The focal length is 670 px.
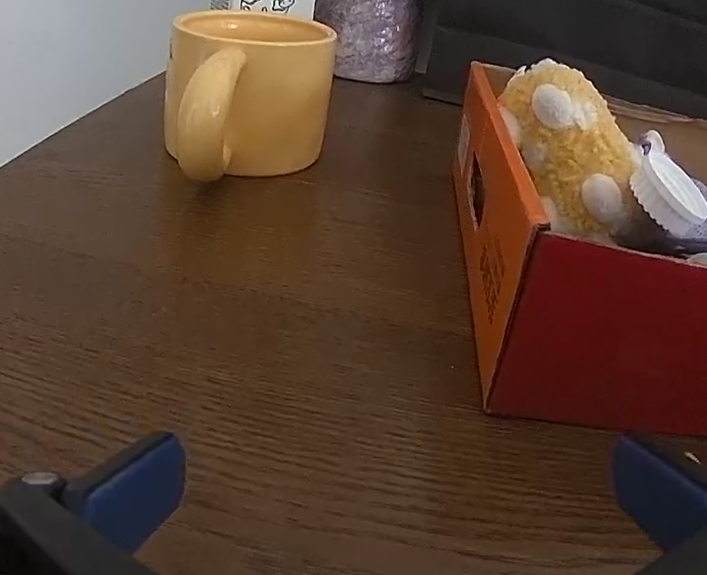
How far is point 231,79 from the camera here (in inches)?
12.08

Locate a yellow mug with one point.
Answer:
(247,107)

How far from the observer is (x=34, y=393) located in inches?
7.96

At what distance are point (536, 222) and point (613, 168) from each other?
0.134 metres

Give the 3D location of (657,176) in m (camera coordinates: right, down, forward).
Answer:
(0.133, -0.049, 0.271)

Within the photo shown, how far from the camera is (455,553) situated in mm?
174

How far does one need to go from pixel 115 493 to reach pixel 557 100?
10.56 inches

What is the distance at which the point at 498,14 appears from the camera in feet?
1.726

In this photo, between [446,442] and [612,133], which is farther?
[612,133]

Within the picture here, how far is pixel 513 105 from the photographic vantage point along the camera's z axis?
0.316 meters

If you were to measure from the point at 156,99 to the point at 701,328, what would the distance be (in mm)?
398

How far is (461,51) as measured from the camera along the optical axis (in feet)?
1.794

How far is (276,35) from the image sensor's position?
0.399 m

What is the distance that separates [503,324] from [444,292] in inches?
3.20

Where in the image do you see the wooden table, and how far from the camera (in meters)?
(134, 319), 0.244 meters

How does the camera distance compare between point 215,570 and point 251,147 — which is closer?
point 215,570

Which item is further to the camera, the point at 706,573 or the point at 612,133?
the point at 612,133

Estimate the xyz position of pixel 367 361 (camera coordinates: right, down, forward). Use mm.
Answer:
(5, 27, 242)

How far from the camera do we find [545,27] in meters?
0.522
